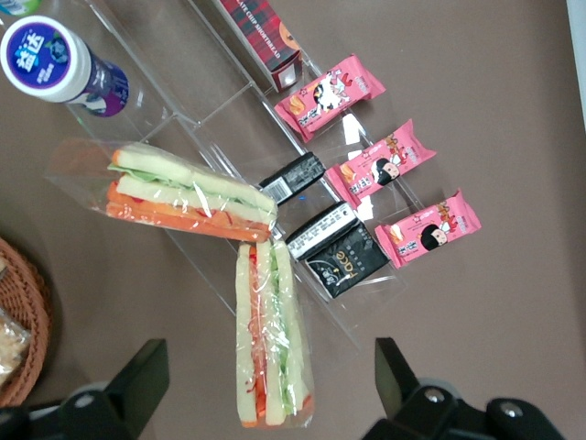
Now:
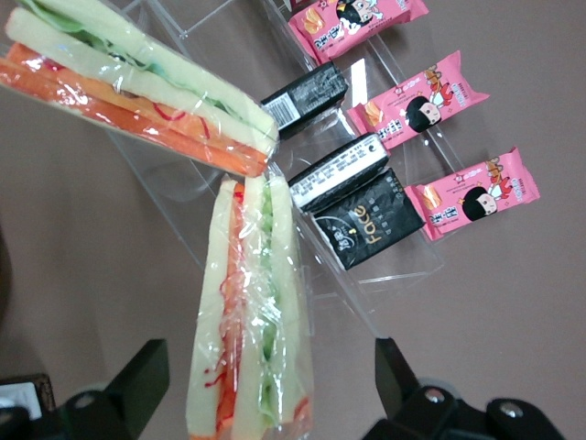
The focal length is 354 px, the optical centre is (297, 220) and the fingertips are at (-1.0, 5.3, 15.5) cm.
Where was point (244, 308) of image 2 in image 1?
[266, 340]
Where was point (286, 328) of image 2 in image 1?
[293, 351]
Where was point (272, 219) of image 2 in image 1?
[278, 274]
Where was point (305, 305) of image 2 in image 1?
[305, 334]
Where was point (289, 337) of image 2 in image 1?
[296, 357]
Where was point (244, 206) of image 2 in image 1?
[257, 265]
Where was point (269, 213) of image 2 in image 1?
[275, 269]
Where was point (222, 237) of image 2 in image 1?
[245, 291]
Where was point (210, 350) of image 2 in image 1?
[247, 369]
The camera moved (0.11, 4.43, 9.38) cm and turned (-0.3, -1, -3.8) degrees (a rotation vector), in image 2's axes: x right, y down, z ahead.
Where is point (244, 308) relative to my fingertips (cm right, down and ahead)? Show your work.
Same point in image 1: (266, 340)
Lens distortion: small
Corrected for the turn = (266, 340) rotated by (0.3, 1, 3.8) degrees = (264, 336)
Shift in y = 336 - 308 = 28 px
Pixels from centre = 336 - 220 = 116 px
Depth = (focal length * move down - pixels from centre * move ahead) / shift = (354 * 4.43 - 116 * 9.38) / 28 = (1568.22 - 1088.08) / 28 = 480.14 / 28 = 17.1 cm
Right of the camera = (x - centre x) * depth / focal length = (244 - 297) * 17.1 / 354 = -2.6 cm
Down from the camera = (y - centre y) * depth / focal length = (308 - 220) * 17.1 / 354 = 4.3 cm
From the fingertips = (right, down, depth) - fingertips = (-2.6, 4.3, 17.1) - (-1.0, 5.3, 15.5) = (-1.6, -1.0, 1.6) cm
Between the fingers? no
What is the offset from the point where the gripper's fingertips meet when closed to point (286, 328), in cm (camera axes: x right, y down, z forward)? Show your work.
Same point in image 1: (293, 351)
Lens distortion: small
Corrected for the turn = (293, 351) rotated by (0.3, 1, 3.8) degrees = (291, 349)
Shift in y = 349 - 328 = 21 px
Pixels from centre = 349 - 220 = 129 px
Depth = (focal length * move down - pixels from centre * move ahead) / shift = (354 * 4.43 - 129 * 9.38) / 21 = (1568.22 - 1210.02) / 21 = 358.2 / 21 = 17.1 cm
Right of the camera = (x - centre x) * depth / focal length = (286 - 297) * 17.1 / 354 = -0.5 cm
Down from the camera = (y - centre y) * depth / focal length = (328 - 220) * 17.1 / 354 = 5.2 cm
From the fingertips = (right, down, depth) - fingertips = (-0.5, 5.2, 17.1) - (-1.0, 5.3, 15.5) = (0.5, -0.1, 1.6) cm
Between the fingers? no
